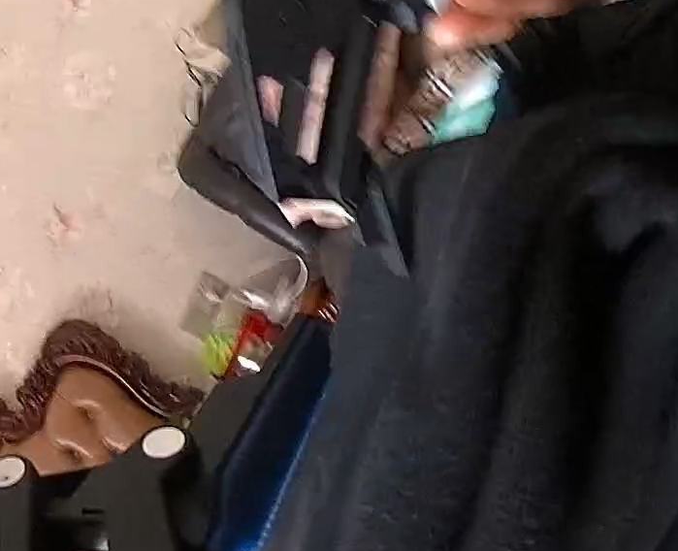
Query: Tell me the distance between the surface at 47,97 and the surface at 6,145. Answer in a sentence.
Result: They're about 0.19 meters apart.
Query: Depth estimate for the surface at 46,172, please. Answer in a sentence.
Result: It's roughly 1.54 meters from the lens.
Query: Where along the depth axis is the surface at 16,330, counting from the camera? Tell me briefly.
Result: Maybe 1.56 meters.
